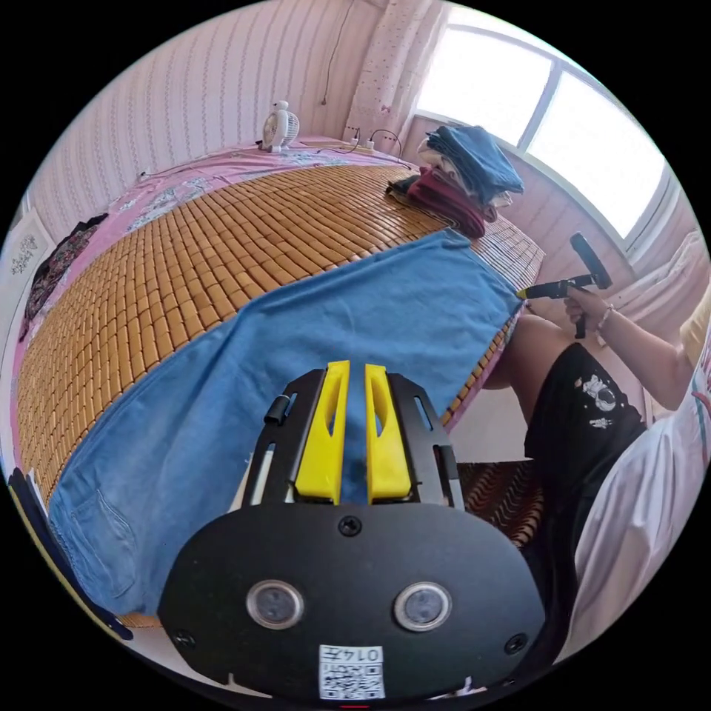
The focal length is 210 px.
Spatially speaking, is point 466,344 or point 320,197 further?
point 320,197

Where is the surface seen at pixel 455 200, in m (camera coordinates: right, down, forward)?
(0.285, -0.473, 0.460)

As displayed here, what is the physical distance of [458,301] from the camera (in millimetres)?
349

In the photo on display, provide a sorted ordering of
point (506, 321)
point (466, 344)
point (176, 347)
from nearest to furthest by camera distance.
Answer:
point (176, 347), point (466, 344), point (506, 321)

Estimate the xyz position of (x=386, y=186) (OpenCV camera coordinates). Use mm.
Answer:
(105, -652, 606)

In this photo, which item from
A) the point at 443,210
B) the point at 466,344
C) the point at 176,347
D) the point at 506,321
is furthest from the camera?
the point at 443,210

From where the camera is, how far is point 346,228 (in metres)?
0.407

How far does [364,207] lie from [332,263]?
0.944ft

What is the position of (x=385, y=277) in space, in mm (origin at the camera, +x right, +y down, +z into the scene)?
(46, -142, 331)

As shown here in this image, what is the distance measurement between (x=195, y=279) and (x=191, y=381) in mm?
202

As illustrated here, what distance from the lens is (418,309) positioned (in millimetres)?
311

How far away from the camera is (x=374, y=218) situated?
0.448 metres

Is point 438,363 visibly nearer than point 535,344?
Yes

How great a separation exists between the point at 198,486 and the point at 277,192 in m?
0.693

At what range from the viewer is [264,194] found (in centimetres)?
44.8

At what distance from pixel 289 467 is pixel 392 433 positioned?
41 mm

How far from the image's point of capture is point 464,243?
1.526 ft

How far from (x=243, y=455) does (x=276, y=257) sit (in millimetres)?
320

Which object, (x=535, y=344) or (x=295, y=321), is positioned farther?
(x=535, y=344)

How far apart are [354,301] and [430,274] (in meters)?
0.181

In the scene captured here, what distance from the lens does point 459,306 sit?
343 mm

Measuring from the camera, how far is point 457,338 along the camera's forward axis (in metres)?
0.302

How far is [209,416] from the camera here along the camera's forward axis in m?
0.185
